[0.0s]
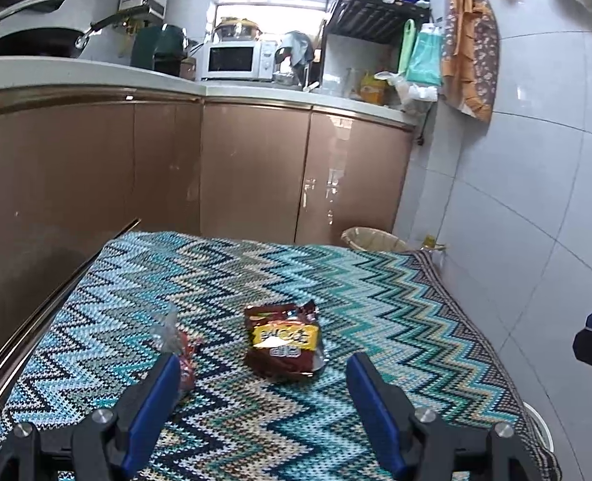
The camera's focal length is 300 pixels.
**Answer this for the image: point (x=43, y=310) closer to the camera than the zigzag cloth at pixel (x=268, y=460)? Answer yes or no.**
no

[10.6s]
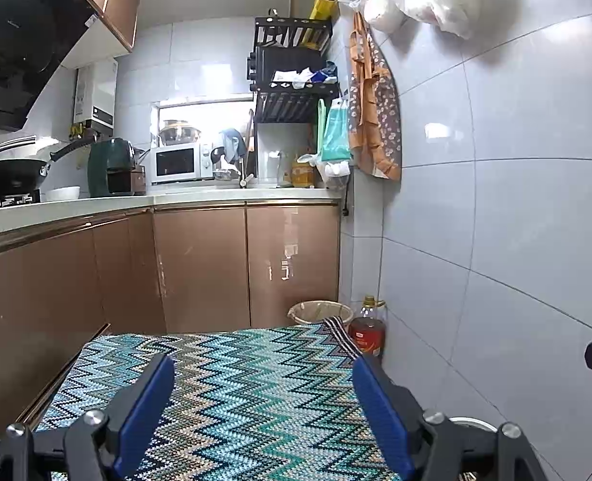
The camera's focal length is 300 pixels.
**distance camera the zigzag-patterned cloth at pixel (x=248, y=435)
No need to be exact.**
It's 13 inches away.

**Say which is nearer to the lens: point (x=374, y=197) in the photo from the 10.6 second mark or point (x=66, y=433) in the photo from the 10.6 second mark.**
Point (x=66, y=433) in the photo from the 10.6 second mark, by the look of it.

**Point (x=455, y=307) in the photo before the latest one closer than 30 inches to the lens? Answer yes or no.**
yes

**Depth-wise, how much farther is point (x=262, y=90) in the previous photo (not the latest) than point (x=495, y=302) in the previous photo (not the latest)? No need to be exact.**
It's 14 inches deeper.

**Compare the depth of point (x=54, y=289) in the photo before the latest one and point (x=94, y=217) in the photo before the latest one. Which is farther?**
The farther one is point (x=94, y=217) in the photo before the latest one.

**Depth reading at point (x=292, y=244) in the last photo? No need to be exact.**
56 inches.

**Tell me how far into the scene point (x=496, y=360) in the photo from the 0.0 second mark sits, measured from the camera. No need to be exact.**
Point (x=496, y=360) in the photo from the 0.0 second mark sits about 13 inches away.

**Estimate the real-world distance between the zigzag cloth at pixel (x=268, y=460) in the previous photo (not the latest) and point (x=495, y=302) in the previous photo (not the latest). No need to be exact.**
Around 34 inches.

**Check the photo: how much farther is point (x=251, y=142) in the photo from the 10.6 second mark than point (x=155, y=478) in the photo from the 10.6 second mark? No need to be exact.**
Something like 65 inches.

